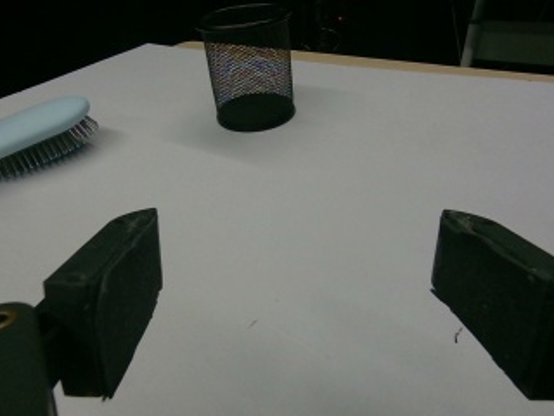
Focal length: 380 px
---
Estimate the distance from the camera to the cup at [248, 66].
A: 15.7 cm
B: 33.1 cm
B
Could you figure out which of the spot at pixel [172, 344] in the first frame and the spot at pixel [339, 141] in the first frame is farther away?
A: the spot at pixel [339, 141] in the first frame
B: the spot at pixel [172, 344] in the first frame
A
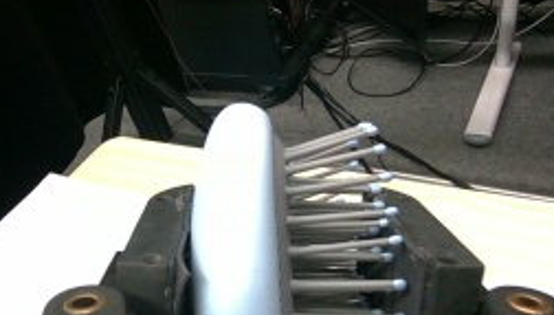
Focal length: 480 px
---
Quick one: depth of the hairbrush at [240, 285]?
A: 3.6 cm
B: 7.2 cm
B
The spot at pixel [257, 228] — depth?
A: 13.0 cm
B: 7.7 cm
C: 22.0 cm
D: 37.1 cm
B
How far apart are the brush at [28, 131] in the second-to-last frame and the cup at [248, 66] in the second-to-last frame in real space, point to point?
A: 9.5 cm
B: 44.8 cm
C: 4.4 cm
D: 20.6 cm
D
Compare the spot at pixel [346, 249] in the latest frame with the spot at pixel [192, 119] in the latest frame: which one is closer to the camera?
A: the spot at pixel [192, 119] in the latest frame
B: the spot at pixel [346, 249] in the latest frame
B
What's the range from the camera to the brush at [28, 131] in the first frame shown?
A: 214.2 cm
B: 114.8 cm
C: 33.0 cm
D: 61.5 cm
C
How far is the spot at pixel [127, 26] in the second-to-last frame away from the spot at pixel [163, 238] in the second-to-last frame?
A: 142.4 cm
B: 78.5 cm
A
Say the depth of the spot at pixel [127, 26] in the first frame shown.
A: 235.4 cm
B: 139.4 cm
B
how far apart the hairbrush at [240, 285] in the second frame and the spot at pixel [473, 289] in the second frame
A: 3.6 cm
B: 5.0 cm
A
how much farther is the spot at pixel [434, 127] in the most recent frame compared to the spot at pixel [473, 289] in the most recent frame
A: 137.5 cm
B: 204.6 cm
A
